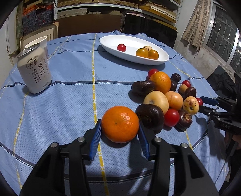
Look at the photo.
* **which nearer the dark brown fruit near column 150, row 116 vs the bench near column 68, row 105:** dark brown fruit
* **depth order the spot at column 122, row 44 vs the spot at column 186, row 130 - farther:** spot at column 122, row 44
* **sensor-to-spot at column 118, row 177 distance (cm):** 8
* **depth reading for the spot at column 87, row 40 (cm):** 35
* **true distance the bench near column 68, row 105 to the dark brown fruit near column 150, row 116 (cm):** 13
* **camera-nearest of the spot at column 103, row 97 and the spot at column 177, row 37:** spot at column 103, row 97
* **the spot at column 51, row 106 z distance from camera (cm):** 13
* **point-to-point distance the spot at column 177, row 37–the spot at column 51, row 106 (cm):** 198
